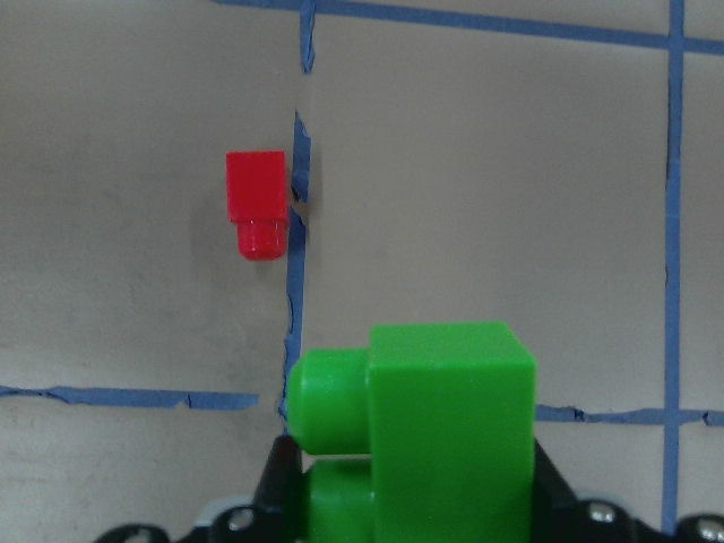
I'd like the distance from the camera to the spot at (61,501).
That's 29.7 cm.
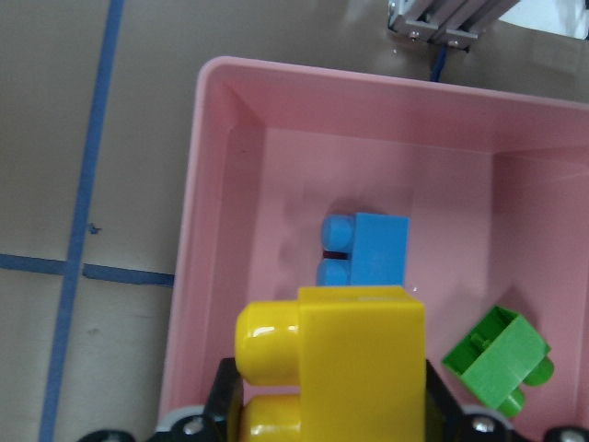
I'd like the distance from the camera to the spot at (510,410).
That's 30.9 cm.
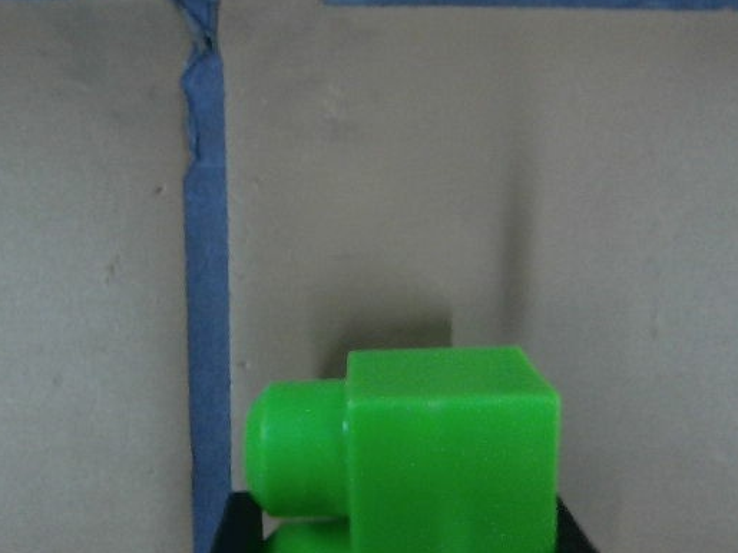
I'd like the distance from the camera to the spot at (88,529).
That's 16.9 cm.
